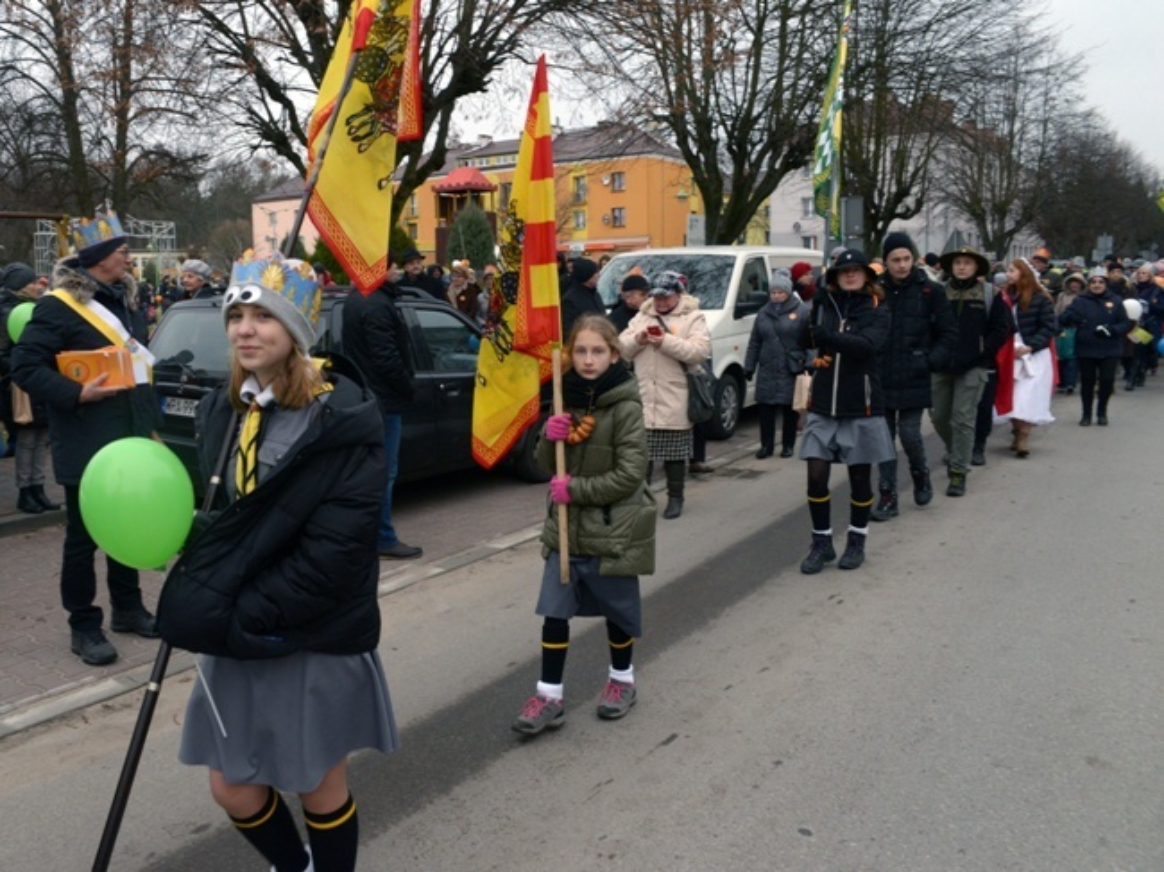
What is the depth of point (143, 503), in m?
2.477
